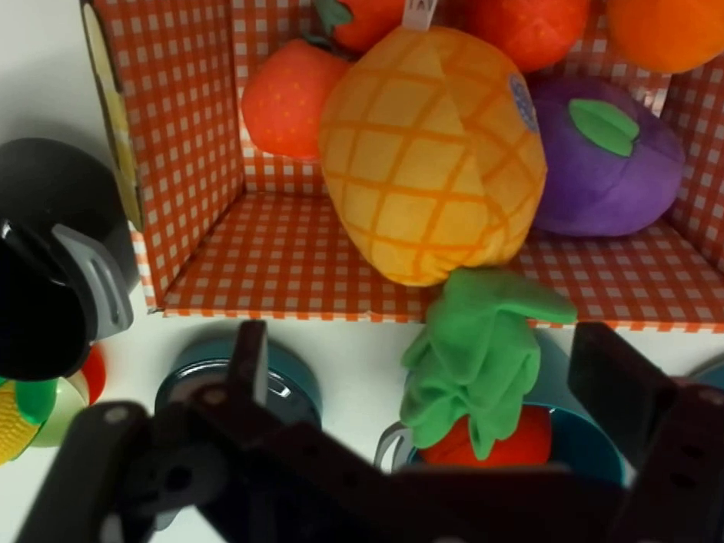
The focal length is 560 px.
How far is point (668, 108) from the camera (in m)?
0.27
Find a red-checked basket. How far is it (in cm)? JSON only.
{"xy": [248, 253], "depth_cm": 27.5}
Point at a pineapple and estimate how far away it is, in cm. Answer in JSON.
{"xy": [430, 138], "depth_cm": 18.9}
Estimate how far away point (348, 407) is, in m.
0.40
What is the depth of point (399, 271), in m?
0.21
